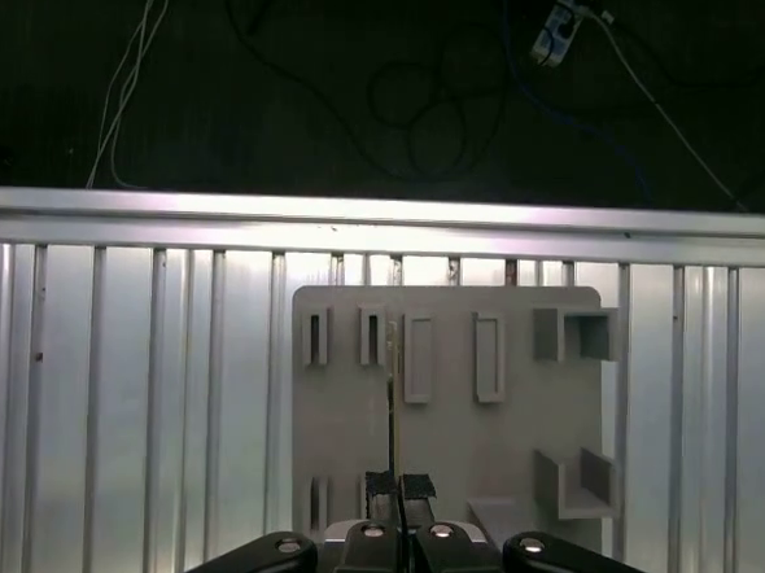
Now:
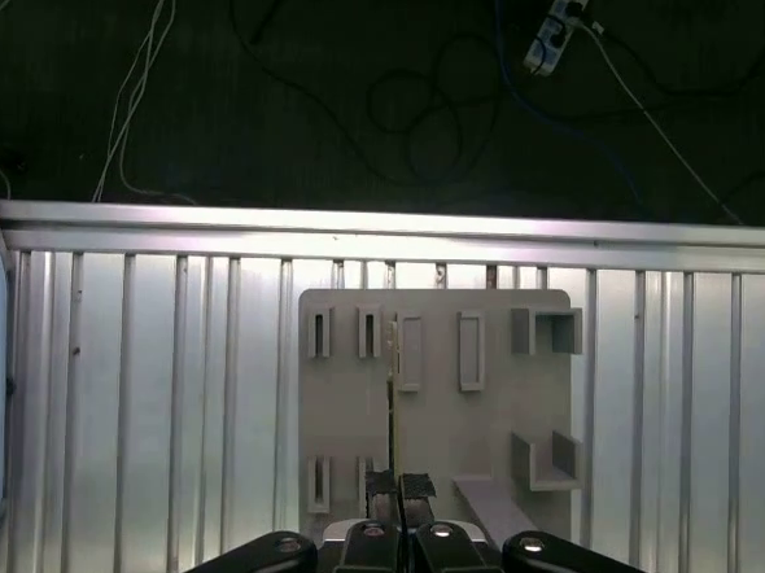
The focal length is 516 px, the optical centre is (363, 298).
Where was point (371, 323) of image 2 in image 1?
[375, 325]
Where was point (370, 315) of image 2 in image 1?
[373, 316]
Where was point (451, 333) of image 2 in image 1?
[466, 337]
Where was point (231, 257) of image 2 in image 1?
[215, 250]
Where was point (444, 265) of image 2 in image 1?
[457, 259]
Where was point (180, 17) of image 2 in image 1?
[174, 6]
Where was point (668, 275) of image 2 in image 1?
[710, 271]
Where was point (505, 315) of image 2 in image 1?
[526, 316]
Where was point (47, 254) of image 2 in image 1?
[6, 247]
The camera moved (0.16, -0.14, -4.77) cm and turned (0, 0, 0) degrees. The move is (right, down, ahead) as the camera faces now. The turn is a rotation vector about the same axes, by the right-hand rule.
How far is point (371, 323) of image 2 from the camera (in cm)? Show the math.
Same point in image 1: (375, 325)
Lens distortion: small
Without the rotation = (375, 325) rotated by (0, 0, 0) degrees = (375, 325)
Shift in x = 375 - 371 = 4 px, too small to triangulate
Estimated depth: about 37.7 cm
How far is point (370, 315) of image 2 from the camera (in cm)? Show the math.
Same point in image 1: (373, 316)
Lens distortion: small
Without the rotation = (373, 316) rotated by (0, 0, 0) degrees = (373, 316)
Shift in x = 373 - 370 = 3 px, too small to triangulate
Estimated depth: about 37.5 cm
